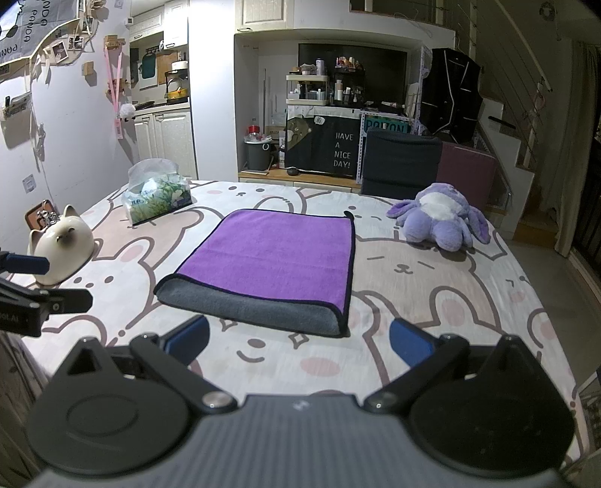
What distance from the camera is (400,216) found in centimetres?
62.6

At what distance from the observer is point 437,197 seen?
583mm

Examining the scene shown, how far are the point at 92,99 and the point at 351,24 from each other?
5.692 ft

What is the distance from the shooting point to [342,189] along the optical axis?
88.20 inches

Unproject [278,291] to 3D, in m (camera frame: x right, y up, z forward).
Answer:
(-0.035, -0.057, 0.436)

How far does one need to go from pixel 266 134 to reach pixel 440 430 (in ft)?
8.53

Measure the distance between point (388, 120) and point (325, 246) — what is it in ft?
5.95

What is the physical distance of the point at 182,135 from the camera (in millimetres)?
2287

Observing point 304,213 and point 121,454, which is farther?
point 304,213

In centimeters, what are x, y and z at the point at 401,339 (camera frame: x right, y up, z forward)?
(4.6, -3.9, 11.9)

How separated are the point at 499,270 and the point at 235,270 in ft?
1.77

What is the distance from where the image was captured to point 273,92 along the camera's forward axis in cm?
233.0

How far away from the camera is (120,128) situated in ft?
3.34

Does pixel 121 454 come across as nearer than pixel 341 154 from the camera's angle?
Yes

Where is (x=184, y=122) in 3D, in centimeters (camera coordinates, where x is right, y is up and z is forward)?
(-107.0, 122.1, 220.5)

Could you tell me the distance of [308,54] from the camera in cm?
202.3

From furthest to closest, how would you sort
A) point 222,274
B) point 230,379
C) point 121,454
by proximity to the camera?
1. point 222,274
2. point 230,379
3. point 121,454

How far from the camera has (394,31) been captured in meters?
1.43

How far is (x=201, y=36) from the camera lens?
168.7 centimetres

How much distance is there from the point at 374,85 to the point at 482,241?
2106 millimetres

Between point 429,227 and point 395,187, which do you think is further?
point 395,187

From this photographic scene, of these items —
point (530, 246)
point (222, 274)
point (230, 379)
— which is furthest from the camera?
point (530, 246)

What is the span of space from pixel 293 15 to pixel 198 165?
1.59m
